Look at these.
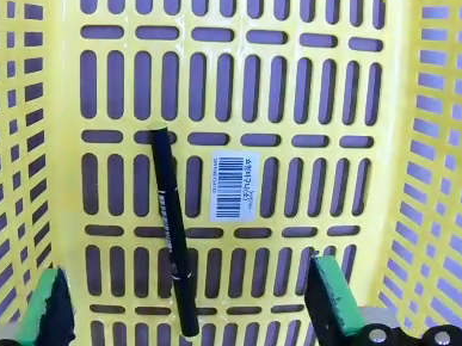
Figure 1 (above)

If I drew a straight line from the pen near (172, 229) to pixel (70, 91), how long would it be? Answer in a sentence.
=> The pen near (172, 229) and pixel (70, 91) sit about 8.8 cm from each other.
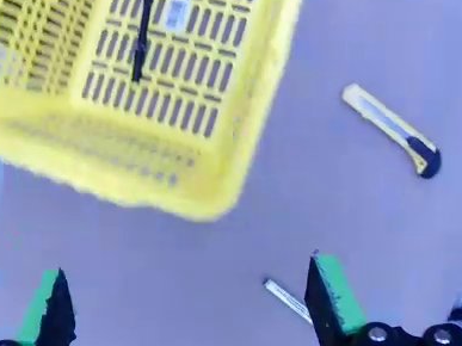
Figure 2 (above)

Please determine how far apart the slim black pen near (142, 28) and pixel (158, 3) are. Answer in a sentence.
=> Going straight from the slim black pen near (142, 28) to pixel (158, 3) covers 3.9 cm.
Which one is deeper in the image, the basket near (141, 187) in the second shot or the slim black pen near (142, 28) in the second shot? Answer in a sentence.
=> From the camera's viewpoint, the farther of the slim black pen near (142, 28) in the second shot and the basket near (141, 187) in the second shot is the slim black pen.
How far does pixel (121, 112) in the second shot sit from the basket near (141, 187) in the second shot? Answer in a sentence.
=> From the basket near (141, 187) in the second shot to pixel (121, 112) in the second shot it is 20.8 cm.
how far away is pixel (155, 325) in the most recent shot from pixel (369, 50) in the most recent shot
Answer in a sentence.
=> From pixel (369, 50) in the most recent shot to pixel (155, 325) in the most recent shot it is 41.0 cm.
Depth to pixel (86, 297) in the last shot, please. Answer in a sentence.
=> Measured from the camera, pixel (86, 297) in the last shot is 50.7 cm away.
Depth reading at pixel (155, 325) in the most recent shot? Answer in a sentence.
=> The z-distance from the camera to pixel (155, 325) in the most recent shot is 50.5 cm.
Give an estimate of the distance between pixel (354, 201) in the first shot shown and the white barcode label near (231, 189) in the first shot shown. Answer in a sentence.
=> A string stretched from pixel (354, 201) in the first shot shown to the white barcode label near (231, 189) in the first shot shown would measure 7.8 cm.
